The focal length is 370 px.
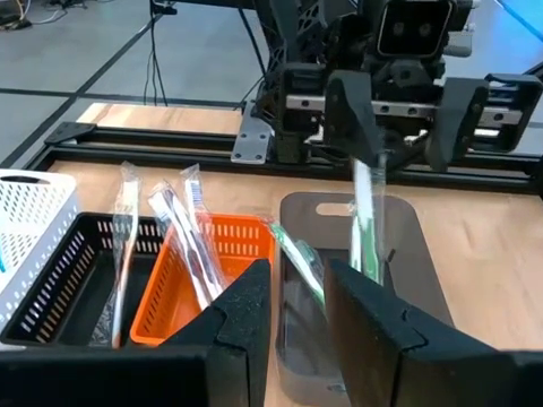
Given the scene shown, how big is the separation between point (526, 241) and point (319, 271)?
287mm

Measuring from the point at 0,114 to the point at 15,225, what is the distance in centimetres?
243.3

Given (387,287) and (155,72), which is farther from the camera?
(155,72)

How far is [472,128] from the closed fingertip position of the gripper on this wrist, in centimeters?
21.2

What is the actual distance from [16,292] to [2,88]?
2.975 metres

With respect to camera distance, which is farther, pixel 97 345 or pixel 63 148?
pixel 63 148

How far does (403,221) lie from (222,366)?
377 mm

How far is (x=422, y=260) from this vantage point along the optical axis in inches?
13.50

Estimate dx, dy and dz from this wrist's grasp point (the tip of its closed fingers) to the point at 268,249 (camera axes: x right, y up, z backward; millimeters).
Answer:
(-10, -31, -297)

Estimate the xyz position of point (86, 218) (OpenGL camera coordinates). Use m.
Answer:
(-0.204, -0.017, -0.397)

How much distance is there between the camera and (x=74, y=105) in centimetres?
239.8

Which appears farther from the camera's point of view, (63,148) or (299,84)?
(63,148)

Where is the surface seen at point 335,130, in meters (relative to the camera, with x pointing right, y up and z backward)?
(0.047, 0.054, -0.272)

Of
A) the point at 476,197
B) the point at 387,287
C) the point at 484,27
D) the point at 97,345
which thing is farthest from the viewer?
the point at 484,27

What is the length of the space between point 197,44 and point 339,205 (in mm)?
3165

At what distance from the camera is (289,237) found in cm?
36.2

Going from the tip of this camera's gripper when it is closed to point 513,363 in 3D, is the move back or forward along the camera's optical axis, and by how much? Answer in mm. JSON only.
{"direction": "back", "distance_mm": 73}

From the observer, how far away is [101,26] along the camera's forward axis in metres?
3.502

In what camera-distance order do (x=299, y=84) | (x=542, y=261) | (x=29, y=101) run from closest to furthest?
(x=299, y=84), (x=542, y=261), (x=29, y=101)

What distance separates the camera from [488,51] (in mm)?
3047

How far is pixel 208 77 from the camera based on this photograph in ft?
8.781

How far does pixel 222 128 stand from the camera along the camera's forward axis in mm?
618

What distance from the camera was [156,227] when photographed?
399 mm

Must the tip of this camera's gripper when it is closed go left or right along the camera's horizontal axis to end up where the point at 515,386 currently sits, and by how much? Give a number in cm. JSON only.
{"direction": "right", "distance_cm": 1.8}

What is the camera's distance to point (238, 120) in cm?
63.7

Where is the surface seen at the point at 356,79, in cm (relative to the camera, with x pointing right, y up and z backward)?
(5.9, 8.6, -25.6)

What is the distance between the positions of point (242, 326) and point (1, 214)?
1.608 ft
